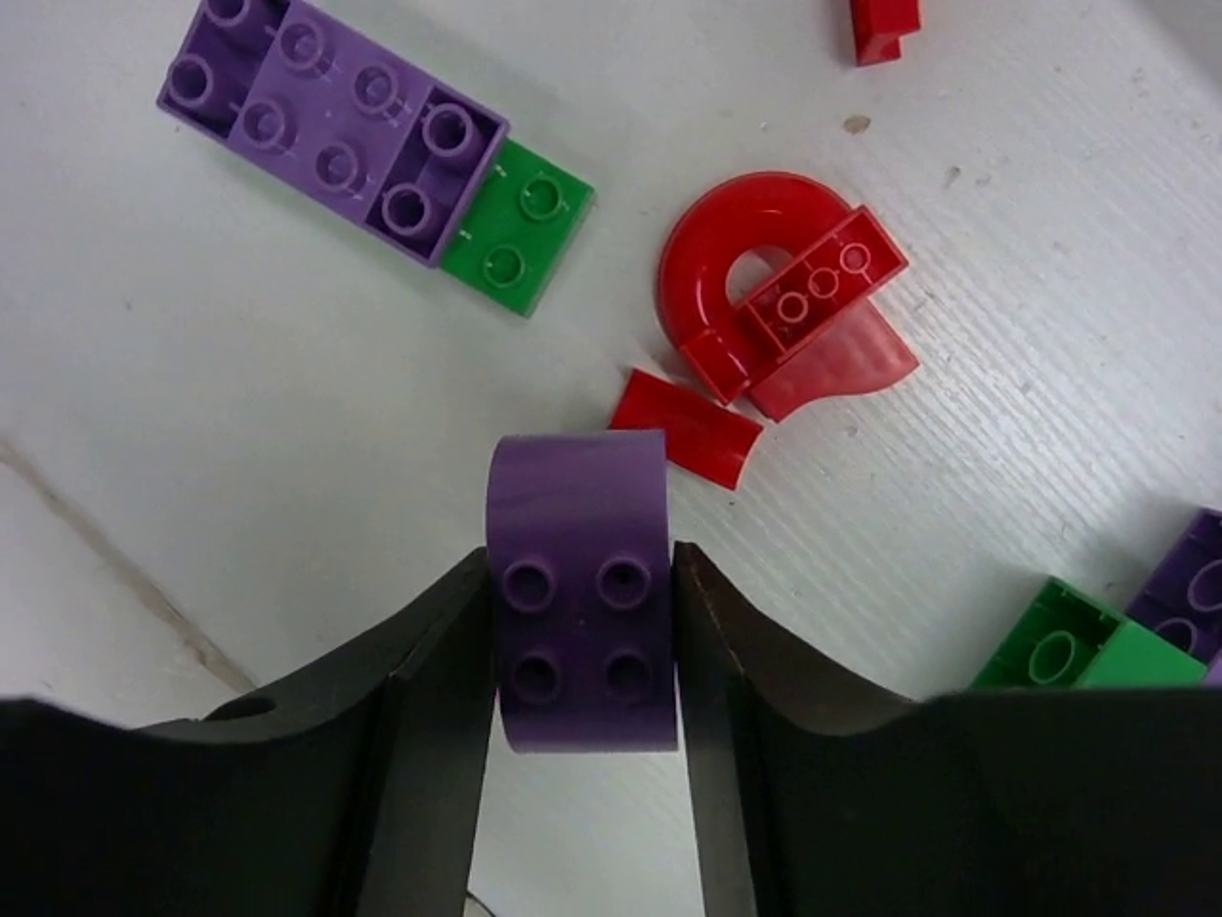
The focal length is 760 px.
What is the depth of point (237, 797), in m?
0.048
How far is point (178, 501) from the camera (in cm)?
19.4
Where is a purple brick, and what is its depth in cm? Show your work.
Pixel: (579, 539)
Edge pixels: (573, 435), (586, 748)
Size in the image = sqrt((586 - 573)^2 + (748 - 435)^2) = 313 px
Physical size: about 5.5 cm
Depth = focal length * physical size / size in the image = 760 * 5.5 / 313 = 13.4 cm
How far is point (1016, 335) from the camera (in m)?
0.173
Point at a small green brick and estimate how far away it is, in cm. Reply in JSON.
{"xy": [1135, 660], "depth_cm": 14.9}
